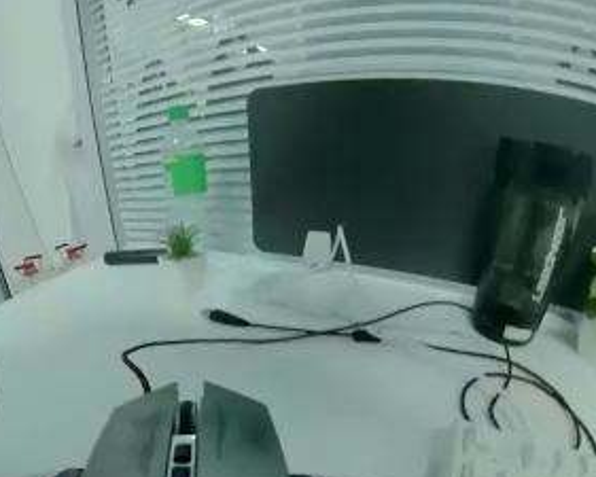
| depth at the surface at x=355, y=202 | 44.2 cm |
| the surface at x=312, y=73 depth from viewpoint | 47.4 cm |
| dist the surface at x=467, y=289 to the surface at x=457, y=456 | 28.7 cm |
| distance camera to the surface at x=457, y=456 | 16.7 cm |
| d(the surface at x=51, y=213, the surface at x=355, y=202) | 170.5 cm |
